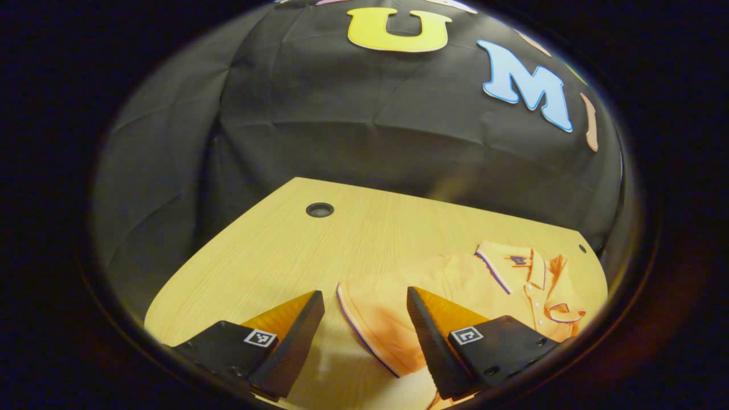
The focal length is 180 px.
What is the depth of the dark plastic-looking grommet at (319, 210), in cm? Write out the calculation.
Actual size ~ 6.1 cm
Opposite edges: (306, 210), (334, 210)
Apparent size = 334 - 306 = 28 px
Distance = focal length * actual size / apparent size = 180 * 6.1 / 28 = 39.2 cm
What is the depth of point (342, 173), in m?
0.530
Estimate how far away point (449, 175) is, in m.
0.456
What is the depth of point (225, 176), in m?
0.635
